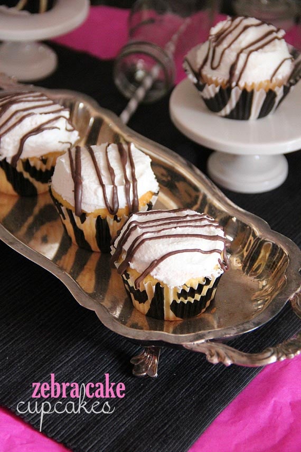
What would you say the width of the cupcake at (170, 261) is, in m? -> That'd be about 0.070 m.
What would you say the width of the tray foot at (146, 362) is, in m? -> That'd be about 0.016 m.
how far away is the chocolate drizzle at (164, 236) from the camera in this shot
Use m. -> Close to 0.538 m.
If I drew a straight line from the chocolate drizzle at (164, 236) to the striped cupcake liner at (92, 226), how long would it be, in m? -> Roughly 0.072 m in a straight line.
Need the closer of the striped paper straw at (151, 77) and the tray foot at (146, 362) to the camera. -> The tray foot is the nearer one.
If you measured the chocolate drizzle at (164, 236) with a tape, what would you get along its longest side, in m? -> I'd put the chocolate drizzle at (164, 236) at 0.066 m.
